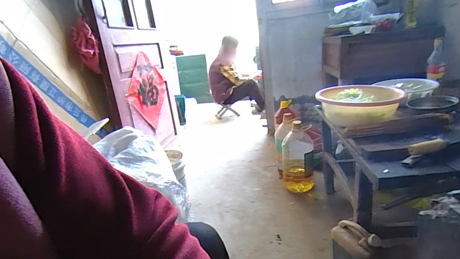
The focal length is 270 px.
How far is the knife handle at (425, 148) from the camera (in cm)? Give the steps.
Edges: (408, 151), (447, 143)
Physical size ≈ 10.6 cm
Size in the image = √((447 - 408)² + (151 - 143)²) = 40 px
Depth = focal length × physical size / size in the image = 270 × 10.6 / 40 = 71.5 cm
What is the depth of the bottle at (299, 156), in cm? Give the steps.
Edges: (298, 120), (298, 193)
Physical size ≈ 38.8 cm
Size in the image = 193 - 120 = 73 px
Depth = focal length × physical size / size in the image = 270 × 38.8 / 73 = 143.5 cm
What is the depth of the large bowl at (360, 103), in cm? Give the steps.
Edges: (321, 107), (406, 96)
Physical size ≈ 31.4 cm
Size in the image = √((406 - 321)² + (107 - 96)²) = 86 px
Depth = focal length × physical size / size in the image = 270 × 31.4 / 86 = 98.6 cm
